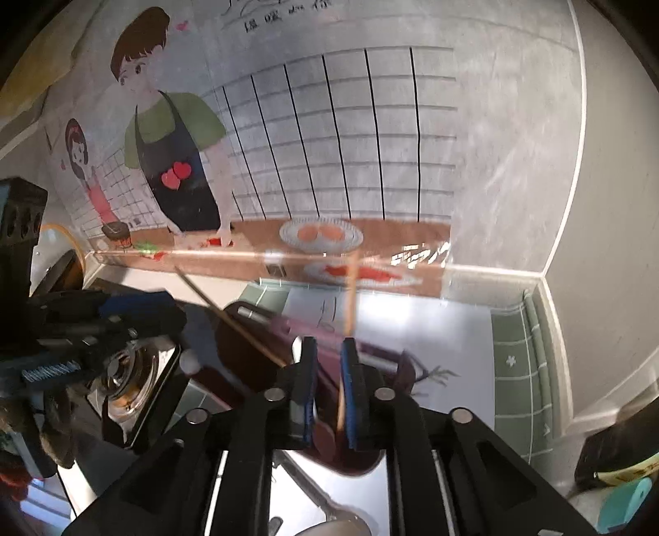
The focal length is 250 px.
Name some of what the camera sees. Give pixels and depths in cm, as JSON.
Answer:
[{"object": "gas burner", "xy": [127, 370], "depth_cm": 28.4}, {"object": "cartoon wall poster", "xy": [329, 144], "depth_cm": 23.9}, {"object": "tray", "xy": [246, 342], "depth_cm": 21.6}]

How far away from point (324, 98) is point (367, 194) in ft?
0.39

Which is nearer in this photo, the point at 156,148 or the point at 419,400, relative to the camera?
the point at 419,400

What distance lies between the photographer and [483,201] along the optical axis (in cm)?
22.7

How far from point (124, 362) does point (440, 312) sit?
0.50 metres

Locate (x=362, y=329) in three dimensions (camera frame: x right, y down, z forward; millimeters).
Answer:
(43, 64, 323)

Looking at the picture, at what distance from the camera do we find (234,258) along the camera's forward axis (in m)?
0.41

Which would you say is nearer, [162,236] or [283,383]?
[283,383]

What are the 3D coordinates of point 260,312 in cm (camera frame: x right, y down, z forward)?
(-6.5, 3.0, 23.3)

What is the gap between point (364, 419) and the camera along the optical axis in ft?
0.24

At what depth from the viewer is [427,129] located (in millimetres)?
197

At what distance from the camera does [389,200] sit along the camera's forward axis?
0.27m

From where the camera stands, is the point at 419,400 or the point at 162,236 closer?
the point at 419,400

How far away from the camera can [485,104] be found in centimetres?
15.6

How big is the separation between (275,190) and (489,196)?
0.826ft

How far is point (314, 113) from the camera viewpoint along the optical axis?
0.713 ft

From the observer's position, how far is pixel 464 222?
0.829 feet

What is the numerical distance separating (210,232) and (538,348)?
1.657 feet
